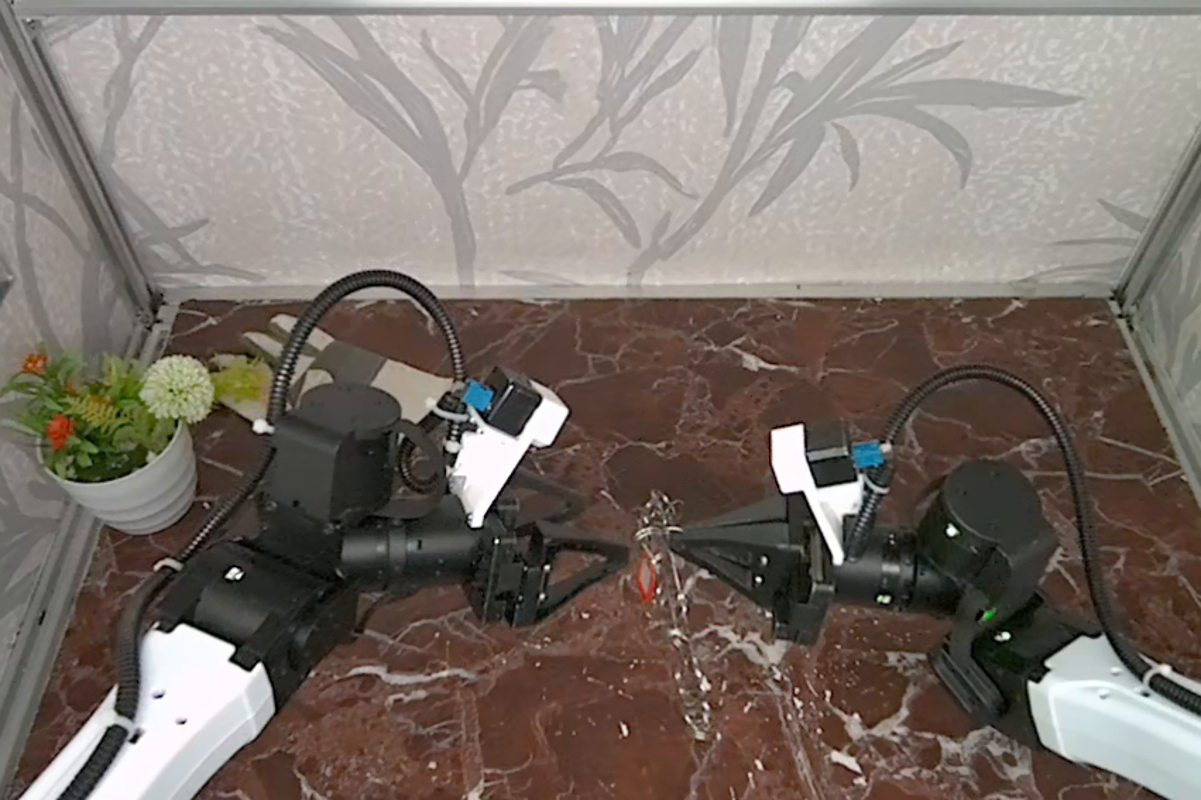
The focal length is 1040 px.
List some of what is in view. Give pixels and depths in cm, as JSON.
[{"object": "white ribbed plant pot", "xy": [146, 500], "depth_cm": 97.4}, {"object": "artificial green plant with flowers", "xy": [100, 416], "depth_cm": 88.4}]
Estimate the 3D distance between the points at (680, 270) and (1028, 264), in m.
0.425
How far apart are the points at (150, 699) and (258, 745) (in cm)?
44.2
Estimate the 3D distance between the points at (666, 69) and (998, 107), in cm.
35.8
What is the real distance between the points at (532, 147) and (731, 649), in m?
0.568
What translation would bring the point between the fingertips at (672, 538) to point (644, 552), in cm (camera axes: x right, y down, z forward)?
-1.9, 1.1, 0.6
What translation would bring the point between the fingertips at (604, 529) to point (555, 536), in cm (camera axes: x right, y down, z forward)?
-3.0, -0.6, -7.7
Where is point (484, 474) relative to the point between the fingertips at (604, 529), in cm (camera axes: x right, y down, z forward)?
-7.3, -4.3, -7.2
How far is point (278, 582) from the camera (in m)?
0.545
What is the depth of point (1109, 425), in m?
1.124
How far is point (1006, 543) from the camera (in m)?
0.595
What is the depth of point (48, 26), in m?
1.011
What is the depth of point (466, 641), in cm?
95.9
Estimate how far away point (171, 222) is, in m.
1.199
